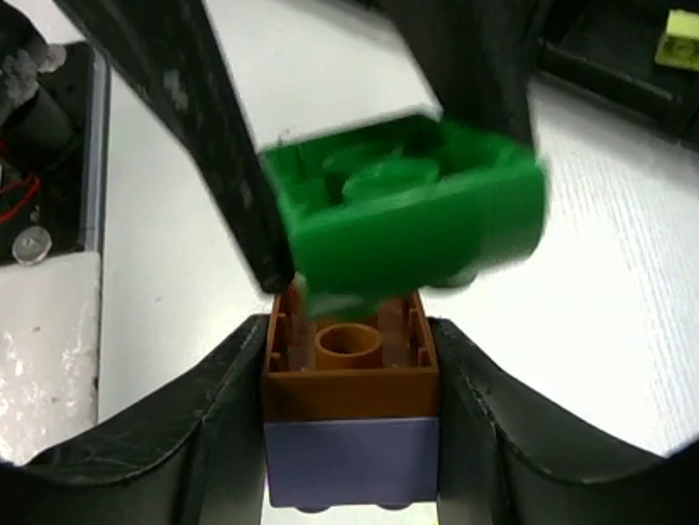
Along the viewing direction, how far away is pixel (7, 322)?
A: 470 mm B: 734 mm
A

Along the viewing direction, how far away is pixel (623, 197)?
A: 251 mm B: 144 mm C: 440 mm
C

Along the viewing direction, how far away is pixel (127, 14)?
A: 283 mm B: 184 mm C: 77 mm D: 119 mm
C

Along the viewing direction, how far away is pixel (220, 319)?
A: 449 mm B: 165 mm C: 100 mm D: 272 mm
A

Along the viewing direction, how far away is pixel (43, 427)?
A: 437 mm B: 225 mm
A

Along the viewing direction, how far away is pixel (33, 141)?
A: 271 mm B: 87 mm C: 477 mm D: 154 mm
C

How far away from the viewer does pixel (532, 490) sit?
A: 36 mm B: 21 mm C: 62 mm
C

